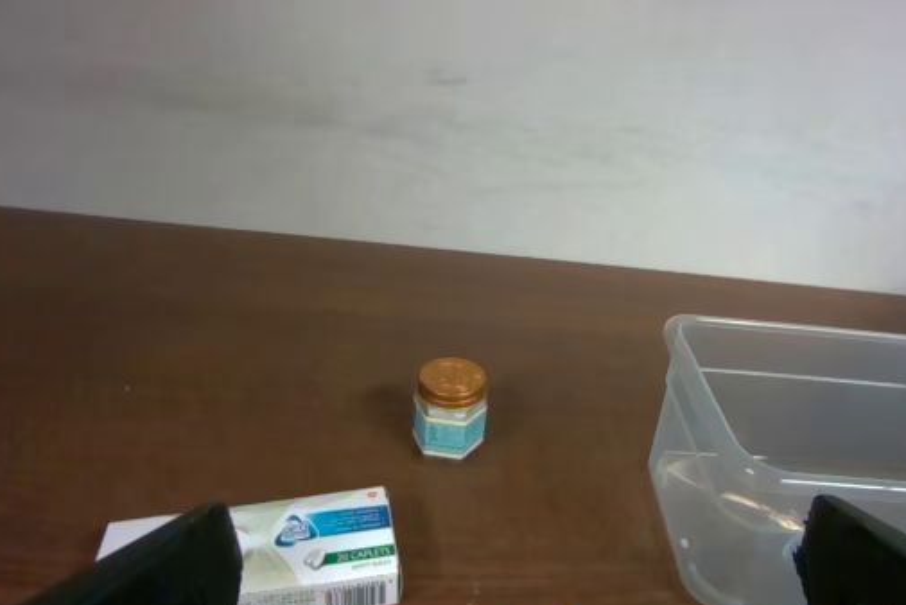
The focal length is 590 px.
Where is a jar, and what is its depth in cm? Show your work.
Location: (449, 397)
Edge pixels: (447, 456), (453, 358)
Size in the image = sqrt((453 - 447)^2 + (456 - 358)^2) = 98 px
Real size ≈ 5.9 cm
Depth = focal length * real size / size in the image = 590 * 5.9 / 98 = 35.5 cm
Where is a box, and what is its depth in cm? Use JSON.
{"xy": [318, 539], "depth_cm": 26.1}
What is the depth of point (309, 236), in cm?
61.8
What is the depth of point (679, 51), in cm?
54.5
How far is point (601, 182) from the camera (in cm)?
60.4
